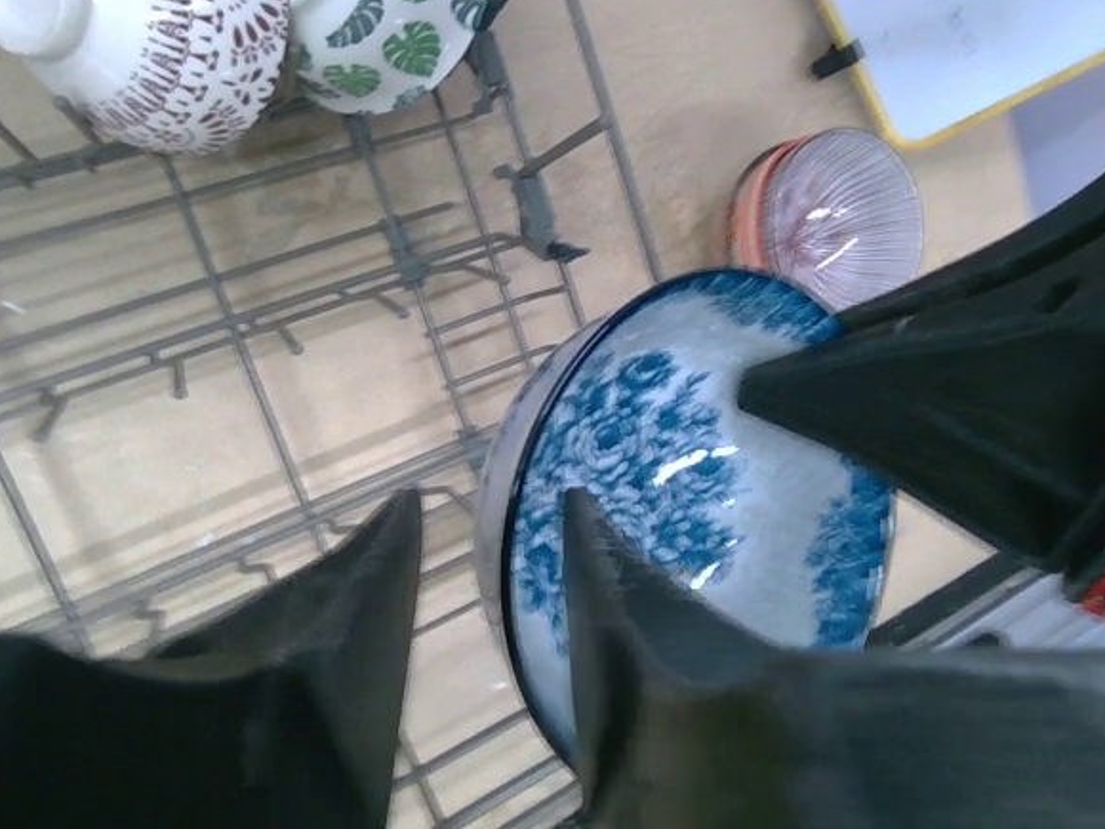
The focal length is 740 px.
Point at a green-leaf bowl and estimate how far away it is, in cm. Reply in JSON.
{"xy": [391, 0], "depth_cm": 26.2}
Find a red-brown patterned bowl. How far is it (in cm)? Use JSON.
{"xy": [143, 0], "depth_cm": 22.9}
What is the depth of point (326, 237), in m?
0.391
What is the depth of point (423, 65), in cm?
29.3
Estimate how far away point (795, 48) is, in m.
0.502
